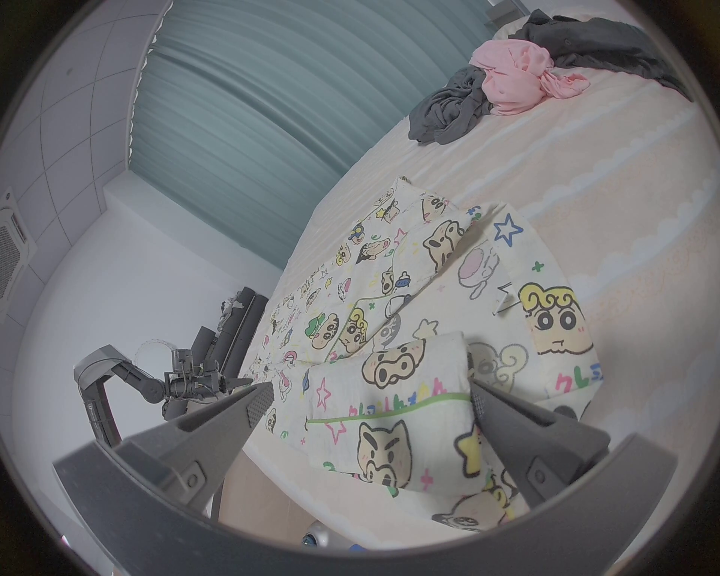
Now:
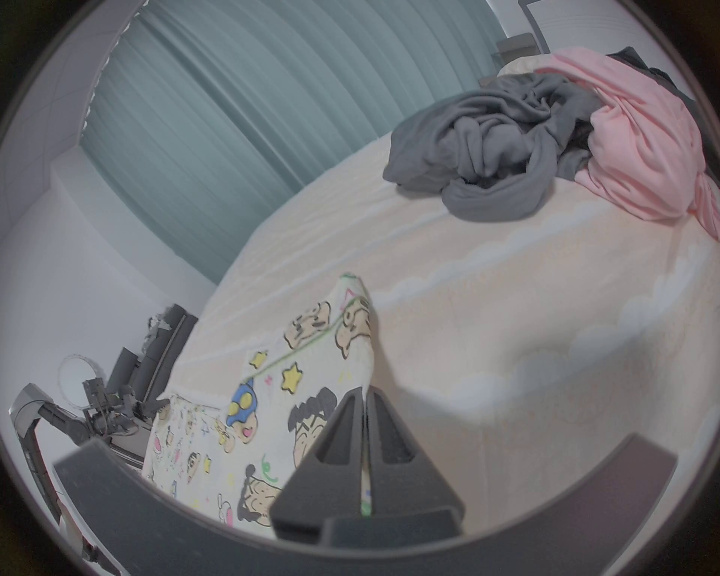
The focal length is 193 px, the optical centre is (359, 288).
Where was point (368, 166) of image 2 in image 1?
[400, 138]
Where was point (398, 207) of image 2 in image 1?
[420, 150]
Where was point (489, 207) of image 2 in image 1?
[449, 135]
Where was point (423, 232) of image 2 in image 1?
[429, 154]
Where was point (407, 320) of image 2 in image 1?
[423, 176]
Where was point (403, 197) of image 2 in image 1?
[421, 146]
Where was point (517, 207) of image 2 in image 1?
[458, 131]
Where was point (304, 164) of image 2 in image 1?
[346, 150]
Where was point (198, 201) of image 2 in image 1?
[257, 197]
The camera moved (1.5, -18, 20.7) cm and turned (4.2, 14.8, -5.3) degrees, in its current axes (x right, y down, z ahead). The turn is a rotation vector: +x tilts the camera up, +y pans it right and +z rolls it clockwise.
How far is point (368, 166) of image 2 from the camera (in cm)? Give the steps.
Match in image 1: (400, 138)
Lens distortion: too large to triangulate
Estimated depth ≈ 43.7 cm
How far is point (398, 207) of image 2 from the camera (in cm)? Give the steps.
Match in image 1: (420, 150)
Lens distortion: too large to triangulate
Estimated depth ≈ 21.5 cm
